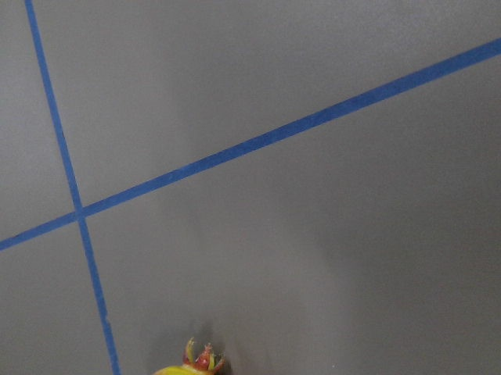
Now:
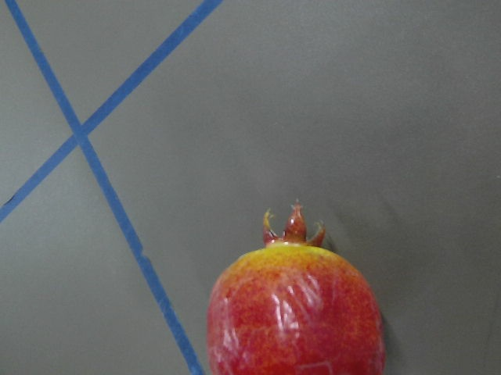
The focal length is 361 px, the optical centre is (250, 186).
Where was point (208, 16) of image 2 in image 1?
[191, 175]
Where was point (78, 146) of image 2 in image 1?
[76, 221]
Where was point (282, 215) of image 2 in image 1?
[204, 334]
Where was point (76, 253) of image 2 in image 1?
[58, 297]
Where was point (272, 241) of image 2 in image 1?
[187, 365]
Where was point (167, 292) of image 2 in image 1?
[116, 351]
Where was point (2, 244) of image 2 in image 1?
[3, 266]
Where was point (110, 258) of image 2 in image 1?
[82, 311]
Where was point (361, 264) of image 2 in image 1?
out of view
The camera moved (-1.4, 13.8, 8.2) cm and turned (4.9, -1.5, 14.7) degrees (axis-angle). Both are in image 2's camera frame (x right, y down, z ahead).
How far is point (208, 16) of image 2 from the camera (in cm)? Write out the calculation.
Same point in image 1: (191, 175)
Lens distortion: small
With the camera's turn undone = (191, 175) rotated by (-4.9, 1.5, -14.7) degrees = (203, 220)
Parallax in y = 220 - 16 = 204 px
Pixels from centre = 220 - 186 = 34 px
Depth = (focal length × move down - pixels from centre × move ahead) / parallax = (361 × 13.8 - 34 × 8.2) / 204 = (4981.8 - 278.8) / 204 = 4703 / 204 = 23.1 cm
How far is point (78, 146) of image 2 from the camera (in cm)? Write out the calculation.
Same point in image 1: (76, 221)
Lens distortion: small
With the camera's turn undone = (76, 221) rotated by (-4.9, 1.5, -14.7) degrees = (103, 294)
Parallax in y = 294 - 146 = 148 px
Pixels from centre = 294 - 186 = 108 px
Depth = (focal length × move down - pixels from centre × move ahead) / parallax = (361 × 13.8 - 108 × 8.2) / 148 = (4981.8 - 885.6) / 148 = 4096.2 / 148 = 27.7 cm
